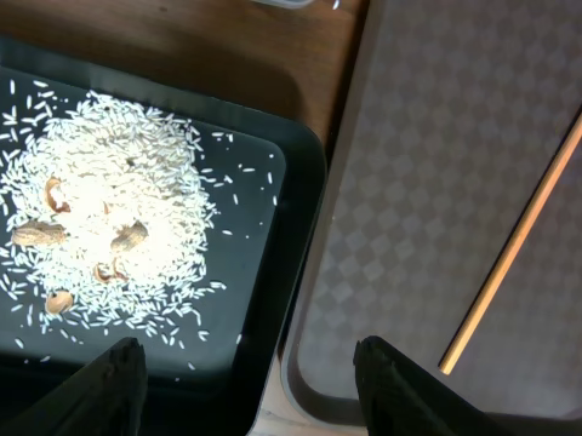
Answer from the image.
How long is a straight line from the fingertips to the wooden chopstick at column 558, row 164 in cm?
28.2
